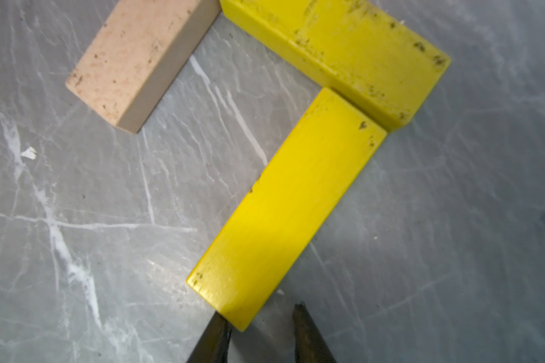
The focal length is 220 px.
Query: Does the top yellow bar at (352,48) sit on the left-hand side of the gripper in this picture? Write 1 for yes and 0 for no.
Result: 0
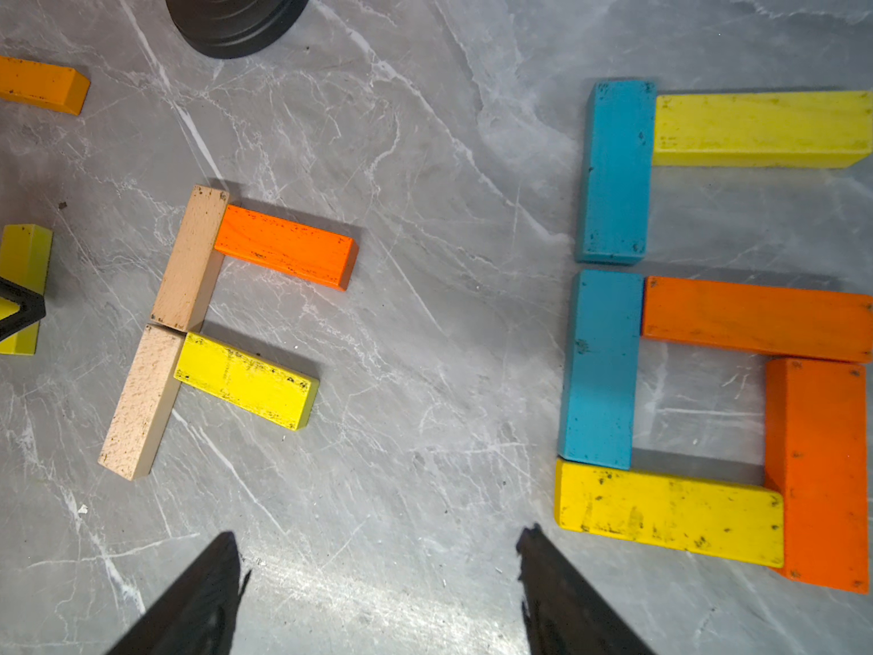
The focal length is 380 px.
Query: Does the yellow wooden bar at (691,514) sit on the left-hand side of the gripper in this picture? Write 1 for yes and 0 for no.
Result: 0
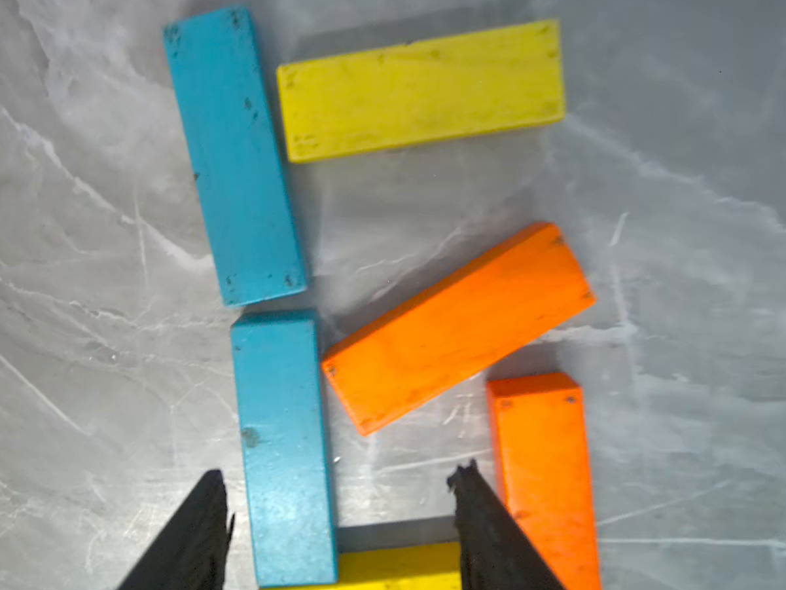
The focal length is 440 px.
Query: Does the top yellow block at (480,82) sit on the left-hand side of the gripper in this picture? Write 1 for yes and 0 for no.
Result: 0
